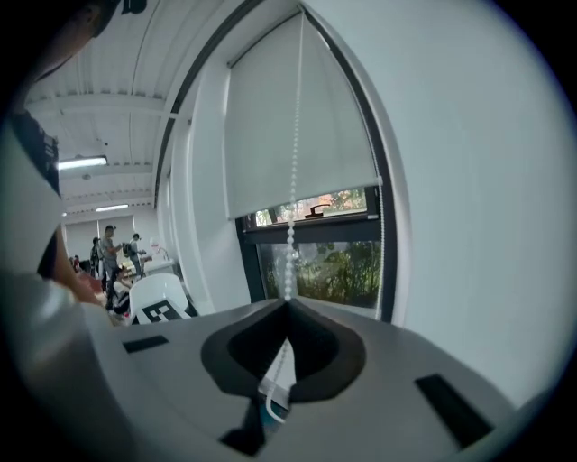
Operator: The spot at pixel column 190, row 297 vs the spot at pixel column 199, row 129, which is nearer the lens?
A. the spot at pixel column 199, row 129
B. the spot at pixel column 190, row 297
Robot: A.
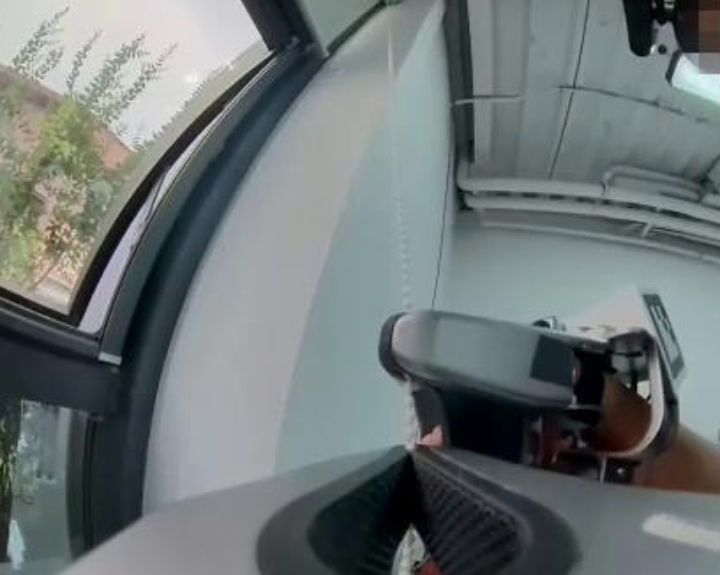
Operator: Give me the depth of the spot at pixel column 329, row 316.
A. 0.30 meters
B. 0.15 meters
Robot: A.
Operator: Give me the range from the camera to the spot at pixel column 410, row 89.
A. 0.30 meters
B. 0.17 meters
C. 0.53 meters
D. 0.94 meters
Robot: C.
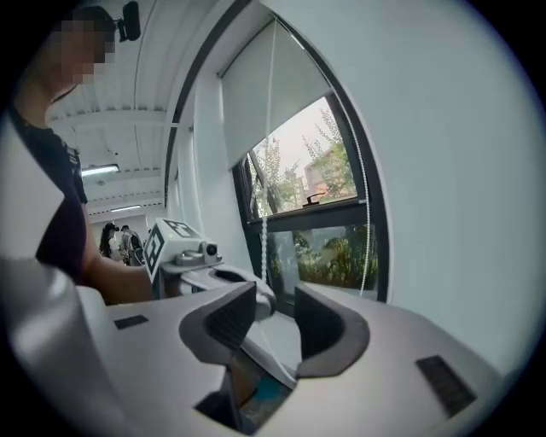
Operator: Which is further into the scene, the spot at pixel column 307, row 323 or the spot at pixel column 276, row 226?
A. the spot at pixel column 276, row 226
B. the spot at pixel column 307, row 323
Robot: A.
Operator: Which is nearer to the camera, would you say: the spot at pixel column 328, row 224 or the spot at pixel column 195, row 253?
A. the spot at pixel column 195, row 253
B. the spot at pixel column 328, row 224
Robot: A.
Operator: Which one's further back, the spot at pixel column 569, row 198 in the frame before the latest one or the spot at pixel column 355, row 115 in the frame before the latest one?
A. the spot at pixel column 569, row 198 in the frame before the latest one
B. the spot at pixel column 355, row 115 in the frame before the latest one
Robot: A.
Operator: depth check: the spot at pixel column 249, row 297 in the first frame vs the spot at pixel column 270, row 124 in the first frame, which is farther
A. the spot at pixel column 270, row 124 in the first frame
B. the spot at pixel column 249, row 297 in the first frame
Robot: B.
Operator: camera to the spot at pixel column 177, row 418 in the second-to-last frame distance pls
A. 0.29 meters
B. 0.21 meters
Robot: A.
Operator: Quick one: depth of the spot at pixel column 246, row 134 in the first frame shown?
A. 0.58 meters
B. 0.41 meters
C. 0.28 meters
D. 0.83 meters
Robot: A.
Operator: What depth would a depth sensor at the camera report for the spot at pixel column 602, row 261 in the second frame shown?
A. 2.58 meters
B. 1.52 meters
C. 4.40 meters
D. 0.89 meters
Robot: B.
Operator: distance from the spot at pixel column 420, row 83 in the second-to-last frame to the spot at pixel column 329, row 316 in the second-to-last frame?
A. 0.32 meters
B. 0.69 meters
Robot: B.
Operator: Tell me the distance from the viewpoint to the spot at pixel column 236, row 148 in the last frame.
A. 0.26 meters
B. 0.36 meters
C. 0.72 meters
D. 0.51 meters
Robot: C.
